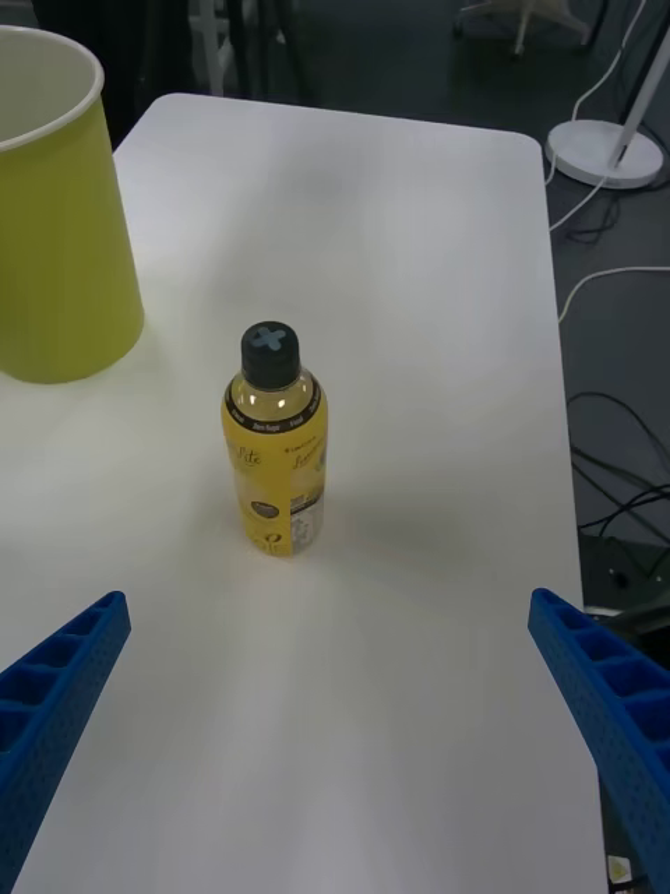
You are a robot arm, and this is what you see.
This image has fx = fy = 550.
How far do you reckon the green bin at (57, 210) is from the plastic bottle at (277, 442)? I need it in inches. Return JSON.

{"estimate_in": 10.1}

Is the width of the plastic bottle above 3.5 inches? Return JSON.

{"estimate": false}

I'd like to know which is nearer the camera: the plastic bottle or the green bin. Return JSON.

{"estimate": "plastic bottle"}

